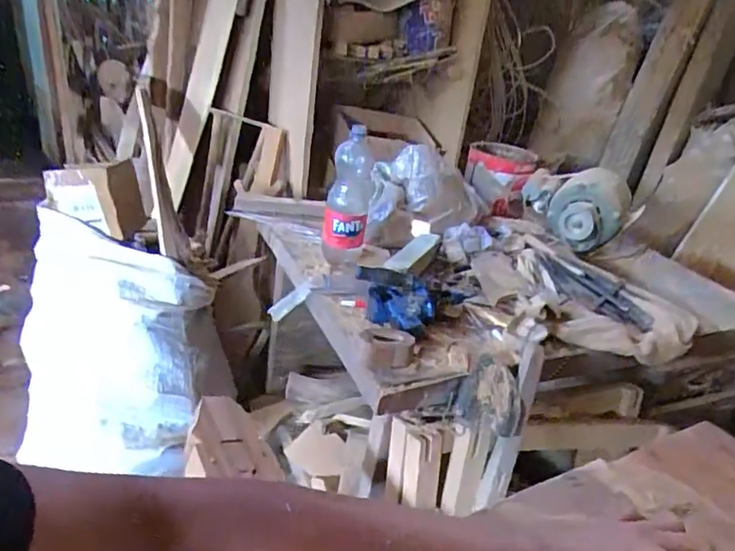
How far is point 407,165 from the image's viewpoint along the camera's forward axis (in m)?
1.299

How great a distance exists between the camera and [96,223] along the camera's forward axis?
1126mm

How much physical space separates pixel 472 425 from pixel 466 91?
109.3 centimetres

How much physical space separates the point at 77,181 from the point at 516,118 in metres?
1.408

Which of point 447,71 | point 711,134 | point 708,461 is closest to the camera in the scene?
point 708,461

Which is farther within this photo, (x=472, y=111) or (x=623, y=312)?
(x=472, y=111)

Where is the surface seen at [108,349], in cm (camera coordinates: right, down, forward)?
(-52.2, 15.0, 112.4)

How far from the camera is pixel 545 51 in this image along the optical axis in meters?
1.584

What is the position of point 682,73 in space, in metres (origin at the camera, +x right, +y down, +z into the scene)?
(1.078, -0.693, 1.909)

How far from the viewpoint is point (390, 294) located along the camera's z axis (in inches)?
36.89

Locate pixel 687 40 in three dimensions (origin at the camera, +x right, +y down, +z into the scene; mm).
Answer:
(1073, -787, 1867)

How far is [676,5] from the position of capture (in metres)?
1.823

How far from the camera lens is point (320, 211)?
1.235 metres

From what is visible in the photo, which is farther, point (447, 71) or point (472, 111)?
point (472, 111)

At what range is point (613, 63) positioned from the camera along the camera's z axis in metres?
2.151

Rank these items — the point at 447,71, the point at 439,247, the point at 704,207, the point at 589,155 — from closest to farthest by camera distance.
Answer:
the point at 439,247 < the point at 447,71 < the point at 704,207 < the point at 589,155

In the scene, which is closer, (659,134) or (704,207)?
(704,207)

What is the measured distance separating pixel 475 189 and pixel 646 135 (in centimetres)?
108.8

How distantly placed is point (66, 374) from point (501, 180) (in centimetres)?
104.9

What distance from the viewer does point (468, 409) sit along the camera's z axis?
0.832 metres

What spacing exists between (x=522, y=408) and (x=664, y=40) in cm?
163.7

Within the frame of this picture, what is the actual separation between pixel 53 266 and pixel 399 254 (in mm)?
717

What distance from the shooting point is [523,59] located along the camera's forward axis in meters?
1.543
